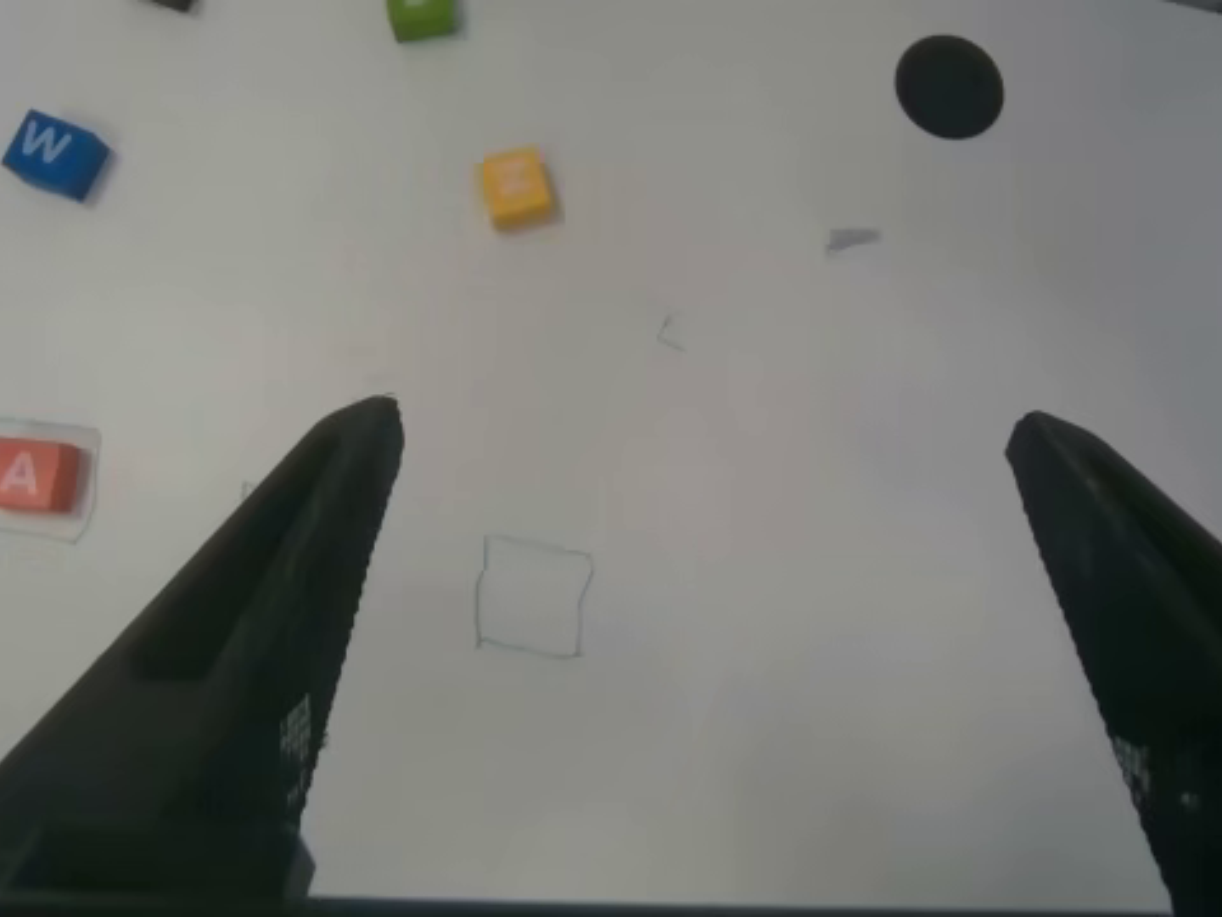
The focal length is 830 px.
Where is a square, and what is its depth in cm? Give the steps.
Location: (535, 574)
Endpoints: (476, 588), (582, 605)
Size in pixels = sqrt((582 - 476)**2 + (605 - 588)**2) = 107 px
True size ~ 4.8 cm
Distance from the camera = focal length * true size / size in pixels = 830 * 4.8 / 107 = 37.2 cm
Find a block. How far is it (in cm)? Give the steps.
Location: (54, 156)
Endpoints: (41, 186), (72, 125)
Size in pixels = sqrt((72 - 41)**2 + (186 - 125)**2) = 68 px
True size ~ 3.1 cm
Distance from the camera = focal length * true size / size in pixels = 830 * 3.1 / 68 = 37.8 cm
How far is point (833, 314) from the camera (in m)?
0.406
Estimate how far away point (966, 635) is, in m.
0.390
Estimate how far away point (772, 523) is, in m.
0.389
